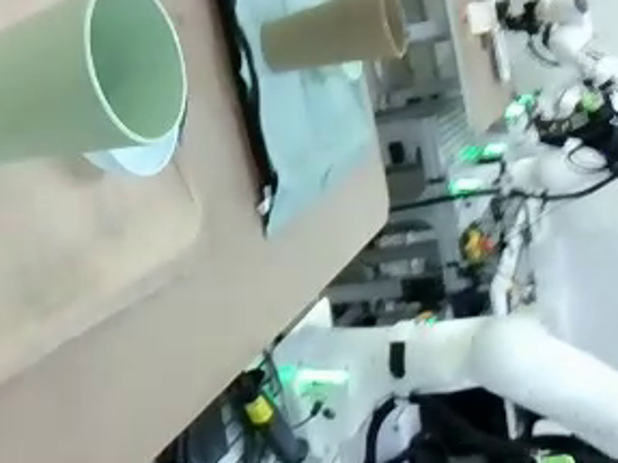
Q1. The brown tumbler near (358, 26) is the destination. Which way should the pale green tumbler near (80, 78) be pushed: left or right?
A: right
B: left
A1. A

Q2. With an aperture of 4 centimeters, is the gripper too narrow for the brown tumbler near (358, 26)?
A: Yes
B: No
A2. A

Q3. Suppose the brown tumbler near (358, 26) doesn't move. Would the pale green tumbler near (80, 78) have to travel farther from the camera or closer to the camera to reach it?
A: closer
B: farther
A3. B

